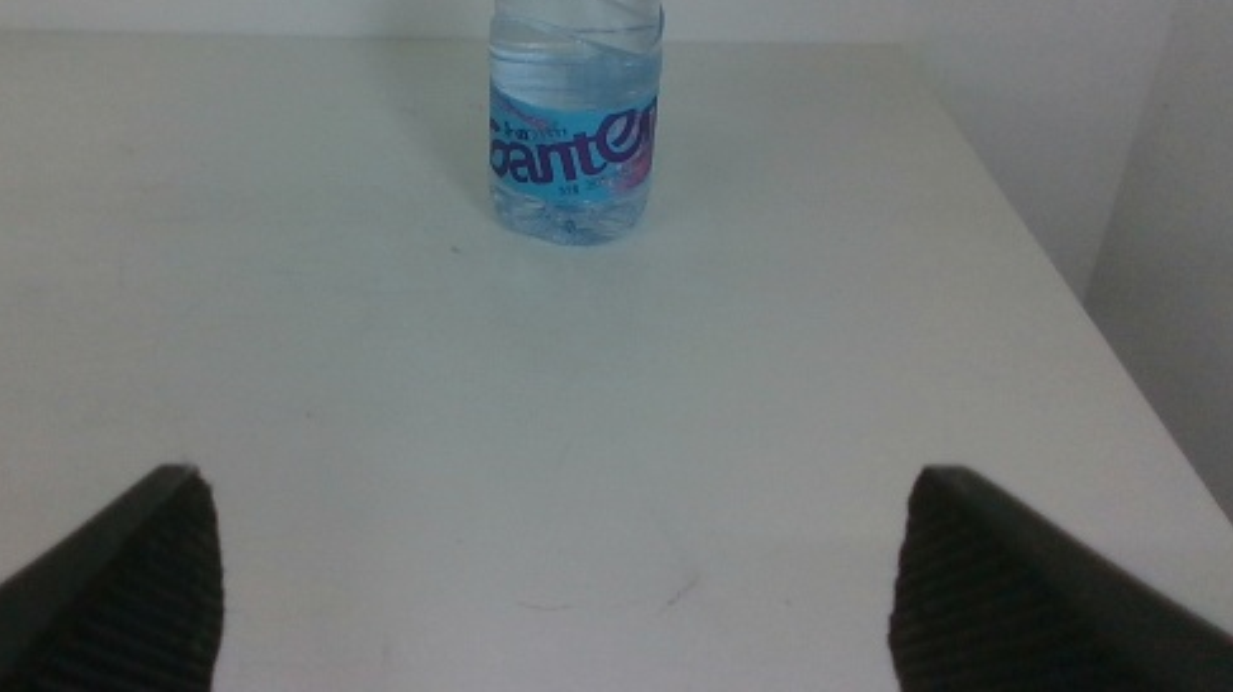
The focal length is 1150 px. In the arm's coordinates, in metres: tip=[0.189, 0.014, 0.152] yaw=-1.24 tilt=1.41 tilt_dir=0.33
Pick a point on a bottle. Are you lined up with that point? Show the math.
Bottle: pixel (574, 36)
Going straight down, the gripper lands: below the picture
Offset right in the picture ≈ 0.017 m
Offset up in the picture ≈ 0.306 m
Picture right, in the arm's axes = (cos(yaw), sin(yaw)) = (cos(-1.24), sin(-1.24)) = (0.325, -0.946)
Picture up, in the arm's axes = (-sin(yaw), cos(yaw)) = (0.946, 0.325)
Move = offset right * picture right + offset up * picture up = 0.017 * (0.325, -0.946) + 0.306 * (0.946, 0.325) = (0.295, 0.083) m
Target = tip + move = (0.189, 0.014) + (0.295, 0.083) = (0.484, 0.097) m
Length of the move = sqrt(0.295^2 + 0.083^2) = 0.306 m
Lined up (within 0.02 m)? 0.306 >= 0.02, so no
